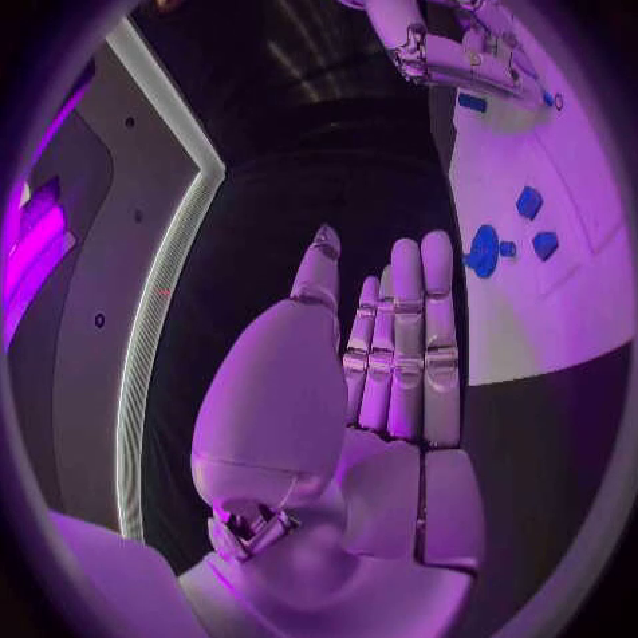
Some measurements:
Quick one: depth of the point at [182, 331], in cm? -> It's about 103.7 cm away.
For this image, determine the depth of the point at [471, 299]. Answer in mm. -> Close to 244 mm.
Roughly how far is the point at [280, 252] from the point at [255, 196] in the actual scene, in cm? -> Estimated: 51.9 cm.
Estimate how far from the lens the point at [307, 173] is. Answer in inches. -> I'd say 36.2 in.
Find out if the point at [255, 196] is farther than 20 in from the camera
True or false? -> True
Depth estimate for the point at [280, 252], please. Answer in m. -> Depth: 0.838 m.
